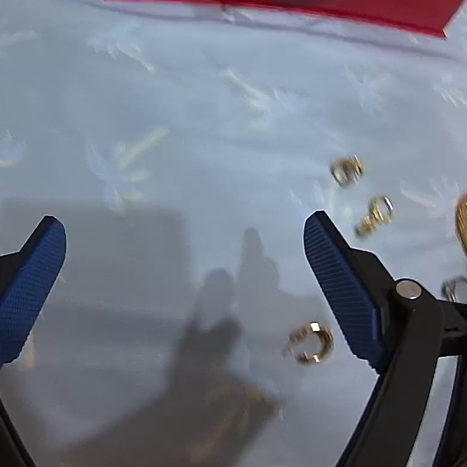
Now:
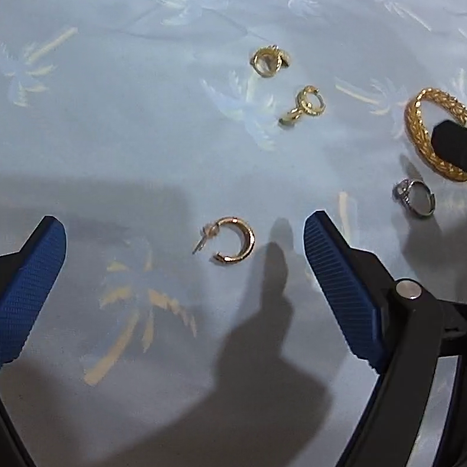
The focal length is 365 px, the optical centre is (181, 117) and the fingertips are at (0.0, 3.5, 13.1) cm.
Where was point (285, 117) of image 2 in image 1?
[360, 228]
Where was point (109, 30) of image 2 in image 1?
[200, 133]
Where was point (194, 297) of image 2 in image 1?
[283, 390]
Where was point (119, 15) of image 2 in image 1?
[207, 115]
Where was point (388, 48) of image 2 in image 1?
[444, 144]
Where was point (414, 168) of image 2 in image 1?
[460, 265]
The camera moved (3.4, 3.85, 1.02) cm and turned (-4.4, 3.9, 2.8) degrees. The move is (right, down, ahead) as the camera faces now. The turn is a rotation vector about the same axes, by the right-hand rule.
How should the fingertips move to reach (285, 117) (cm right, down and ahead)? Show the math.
Match in image 1: (360, 228)
Lens distortion: too large to triangulate
Depth by eye ~ 16.3 cm
Right of the camera = (x - centre x) * depth / focal length = (285 - 181) * 16.3 / 365 = 4.6 cm
Down from the camera = (y - centre y) * depth / focal length = (117 - 117) * 16.3 / 365 = 0.0 cm
From the fingertips = (right, down, depth) - fingertips = (4.6, 0.0, 16.3) - (0.0, 3.5, 13.1) = (4.6, -3.5, 3.2) cm
Would closing now pinch that exact spot? no
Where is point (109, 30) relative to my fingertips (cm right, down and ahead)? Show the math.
Match in image 1: (200, 133)
Lens distortion: small
Without the rotation = (200, 133) rotated by (4.4, -3.9, -2.8) degrees = (175, 105)
Shift in y = 105 - 30 = 75 px
Pixels from centre = 105 - 117 = -12 px
Depth = (focal length * move down - pixels from centre * move ahead) / shift = (365 * 3.85 - (-12) * 1.02) / 75 = (1405.25 - (-12.24)) / 75 = 1417.49 / 75 = 18.9 cm
Right of the camera ~ -3.9 cm
Down from the camera ~ -4.7 cm
From the fingertips = (right, down, depth) - fingertips = (-3.9, -4.7, 18.9) - (0.0, 3.5, 13.1) = (-3.9, -8.2, 5.8) cm
Would closing now pinch that exact spot? no
